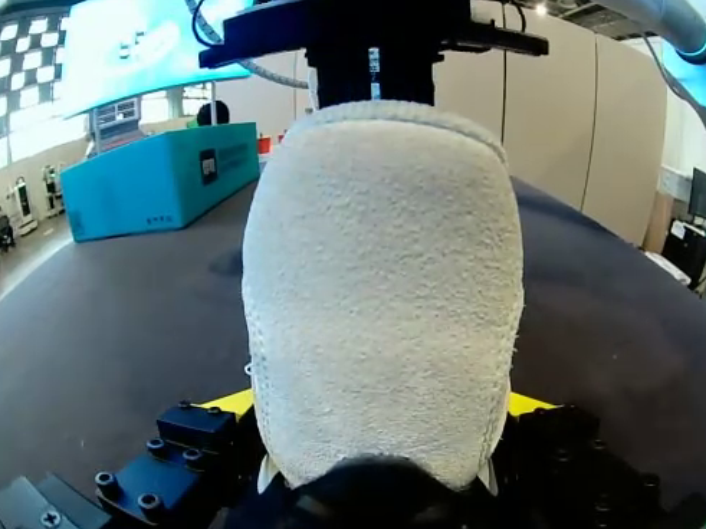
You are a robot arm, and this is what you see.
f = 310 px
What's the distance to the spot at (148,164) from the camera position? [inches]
About 13.5 in.
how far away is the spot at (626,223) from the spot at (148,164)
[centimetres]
~312.0 cm
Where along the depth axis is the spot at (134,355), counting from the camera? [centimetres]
Maybe 16.1 cm.
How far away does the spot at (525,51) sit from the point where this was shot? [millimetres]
Its depth is about 84 mm.
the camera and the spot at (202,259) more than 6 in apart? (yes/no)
yes
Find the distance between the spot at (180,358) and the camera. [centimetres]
About 16.3 cm.
